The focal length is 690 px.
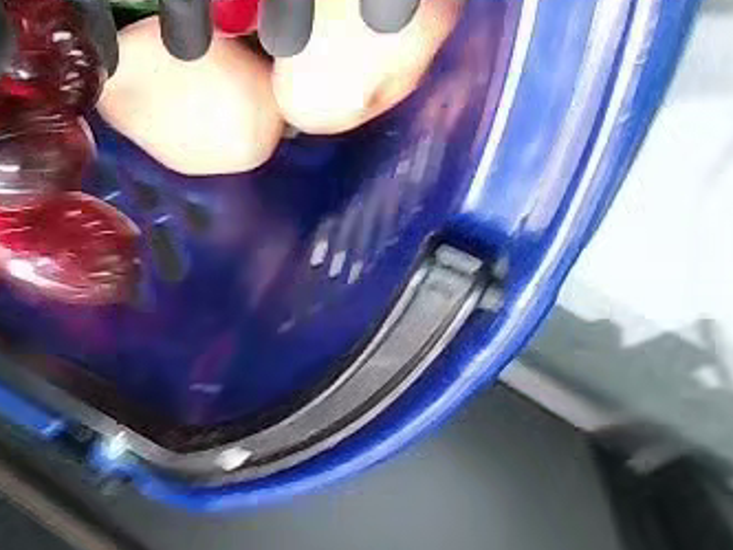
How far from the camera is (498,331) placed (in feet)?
0.612

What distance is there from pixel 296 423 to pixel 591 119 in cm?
13.1

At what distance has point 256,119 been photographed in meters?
0.306

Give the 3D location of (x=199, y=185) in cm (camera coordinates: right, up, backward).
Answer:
(-8.1, 4.3, -33.2)

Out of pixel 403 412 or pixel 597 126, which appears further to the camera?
pixel 403 412

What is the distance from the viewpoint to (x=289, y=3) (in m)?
0.150

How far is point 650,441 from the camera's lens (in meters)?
0.685

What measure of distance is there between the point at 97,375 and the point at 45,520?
5.9 cm

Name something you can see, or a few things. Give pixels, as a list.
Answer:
- red grapes [27,192]

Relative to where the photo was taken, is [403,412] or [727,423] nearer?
[403,412]

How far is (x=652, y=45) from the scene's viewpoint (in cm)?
13.6

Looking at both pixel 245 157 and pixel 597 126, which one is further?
pixel 245 157

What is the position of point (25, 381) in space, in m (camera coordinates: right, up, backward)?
(-0.128, -0.042, -0.250)

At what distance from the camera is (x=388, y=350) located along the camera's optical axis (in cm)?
20.4

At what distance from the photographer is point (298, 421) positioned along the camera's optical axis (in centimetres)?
23.0

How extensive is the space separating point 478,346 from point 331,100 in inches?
5.64

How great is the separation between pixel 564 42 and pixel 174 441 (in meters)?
0.184

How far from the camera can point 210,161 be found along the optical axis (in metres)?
0.315
